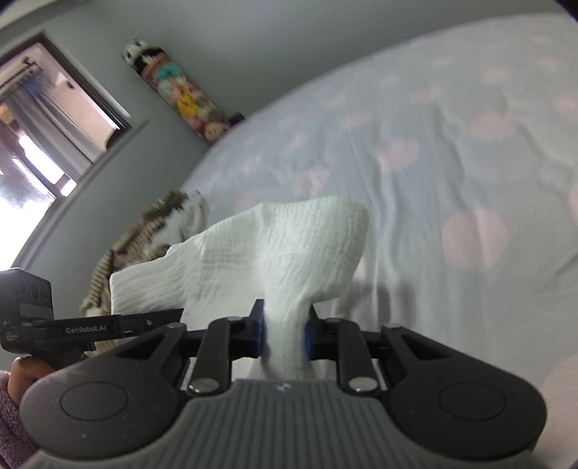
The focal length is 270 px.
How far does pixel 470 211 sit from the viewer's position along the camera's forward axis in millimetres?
221

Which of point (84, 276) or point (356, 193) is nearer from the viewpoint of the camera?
point (356, 193)

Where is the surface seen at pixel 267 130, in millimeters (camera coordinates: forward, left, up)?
(806, 57, 350)

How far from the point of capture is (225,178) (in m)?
0.732

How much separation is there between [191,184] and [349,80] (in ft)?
2.191

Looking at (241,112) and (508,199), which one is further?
(241,112)

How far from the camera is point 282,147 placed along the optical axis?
0.620 m

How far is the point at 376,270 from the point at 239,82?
197.7 cm

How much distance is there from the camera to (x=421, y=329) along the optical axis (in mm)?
190

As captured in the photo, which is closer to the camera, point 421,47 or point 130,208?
point 421,47

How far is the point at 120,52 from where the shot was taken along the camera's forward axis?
4.974 ft

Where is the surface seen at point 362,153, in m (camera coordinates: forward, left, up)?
(0.397, -0.120, 0.137)

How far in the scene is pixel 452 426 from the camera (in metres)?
0.036

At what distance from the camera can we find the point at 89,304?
0.550 meters

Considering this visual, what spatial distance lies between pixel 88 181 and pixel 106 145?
0.398 metres

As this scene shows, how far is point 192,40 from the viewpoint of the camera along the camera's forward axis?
1.518m

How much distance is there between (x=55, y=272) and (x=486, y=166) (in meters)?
1.806

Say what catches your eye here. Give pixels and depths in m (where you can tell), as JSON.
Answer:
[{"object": "white garment", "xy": [289, 245]}, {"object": "window", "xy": [42, 119]}, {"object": "stuffed-toy holder", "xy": [177, 89], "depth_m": 1.728}]
